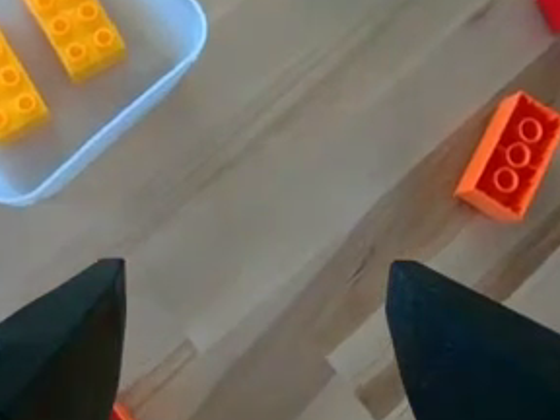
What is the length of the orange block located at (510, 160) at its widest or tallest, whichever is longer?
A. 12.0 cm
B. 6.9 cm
B
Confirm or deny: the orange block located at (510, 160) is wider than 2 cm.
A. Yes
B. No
A
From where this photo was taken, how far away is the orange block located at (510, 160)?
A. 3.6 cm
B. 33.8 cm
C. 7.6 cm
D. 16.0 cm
B
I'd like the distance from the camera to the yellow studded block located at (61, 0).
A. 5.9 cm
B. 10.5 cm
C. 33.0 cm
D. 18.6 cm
C
